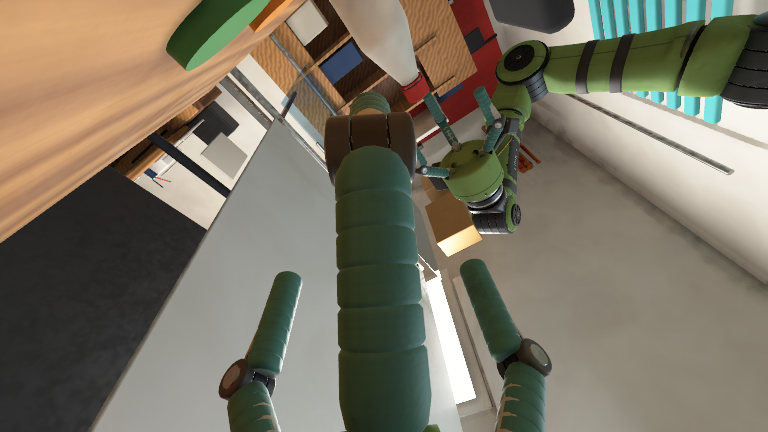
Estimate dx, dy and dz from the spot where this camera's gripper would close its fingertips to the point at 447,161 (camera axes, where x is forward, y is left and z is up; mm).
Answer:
(308, -100, 92)

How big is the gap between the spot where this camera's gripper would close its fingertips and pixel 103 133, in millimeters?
149

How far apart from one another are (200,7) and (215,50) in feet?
0.124

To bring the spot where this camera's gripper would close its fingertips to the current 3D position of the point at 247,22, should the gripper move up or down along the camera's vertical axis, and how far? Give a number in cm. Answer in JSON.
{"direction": "up", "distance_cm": 9.7}

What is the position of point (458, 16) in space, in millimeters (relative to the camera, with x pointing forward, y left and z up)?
(2743, -713, 1908)

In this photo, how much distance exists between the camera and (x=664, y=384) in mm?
1517

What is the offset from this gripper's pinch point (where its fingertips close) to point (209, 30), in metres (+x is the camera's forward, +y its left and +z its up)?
(-0.033, 0.058, 0.072)

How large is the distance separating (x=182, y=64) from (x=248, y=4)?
0.035 meters

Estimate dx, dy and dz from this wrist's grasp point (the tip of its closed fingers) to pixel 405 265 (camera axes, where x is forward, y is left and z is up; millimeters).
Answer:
(-89, -6, 1)

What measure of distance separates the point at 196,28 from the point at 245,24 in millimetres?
42

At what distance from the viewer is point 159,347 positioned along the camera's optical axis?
1.636 feet

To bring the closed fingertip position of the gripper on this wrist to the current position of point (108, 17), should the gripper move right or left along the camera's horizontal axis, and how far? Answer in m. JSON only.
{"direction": "left", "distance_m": 0.056}

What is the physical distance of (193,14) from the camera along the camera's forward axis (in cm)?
9.6

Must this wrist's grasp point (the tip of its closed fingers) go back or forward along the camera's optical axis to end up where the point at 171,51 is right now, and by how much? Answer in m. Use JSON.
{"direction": "back", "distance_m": 0.025}

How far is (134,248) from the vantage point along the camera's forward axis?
1.163 metres

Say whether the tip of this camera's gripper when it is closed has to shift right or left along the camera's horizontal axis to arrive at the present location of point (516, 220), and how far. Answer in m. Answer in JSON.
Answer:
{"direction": "right", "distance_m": 0.220}

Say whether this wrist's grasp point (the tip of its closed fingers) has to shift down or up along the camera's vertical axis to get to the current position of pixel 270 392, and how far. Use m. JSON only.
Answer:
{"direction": "down", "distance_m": 0.060}

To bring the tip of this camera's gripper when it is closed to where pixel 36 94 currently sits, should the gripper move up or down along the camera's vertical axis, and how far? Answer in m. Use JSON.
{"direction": "up", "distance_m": 0.036}

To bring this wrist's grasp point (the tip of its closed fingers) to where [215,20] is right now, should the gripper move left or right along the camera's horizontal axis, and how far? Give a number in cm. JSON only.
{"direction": "left", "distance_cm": 5.5}

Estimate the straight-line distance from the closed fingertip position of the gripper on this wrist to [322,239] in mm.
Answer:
1034
